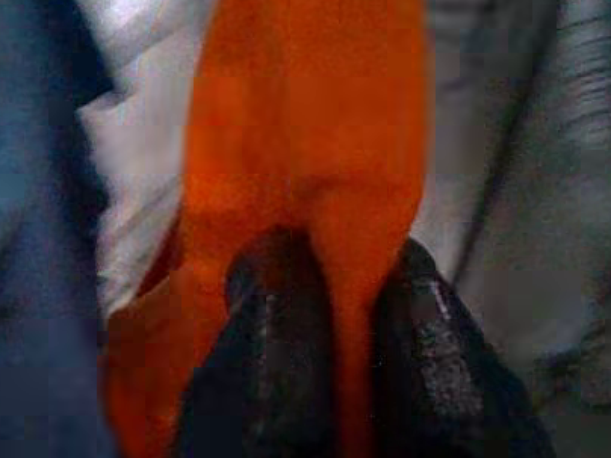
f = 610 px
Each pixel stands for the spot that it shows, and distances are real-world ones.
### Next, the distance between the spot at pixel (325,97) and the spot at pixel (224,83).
approximately 2.3 centimeters

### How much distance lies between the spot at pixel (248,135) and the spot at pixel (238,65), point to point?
approximately 1.0 centimeters

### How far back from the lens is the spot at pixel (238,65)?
approximately 8.8 centimeters

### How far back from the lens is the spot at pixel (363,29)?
approximately 7.5 centimeters

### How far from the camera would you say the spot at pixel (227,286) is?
approximately 9.0 centimeters

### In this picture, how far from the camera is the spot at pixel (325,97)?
approximately 7.5 centimeters

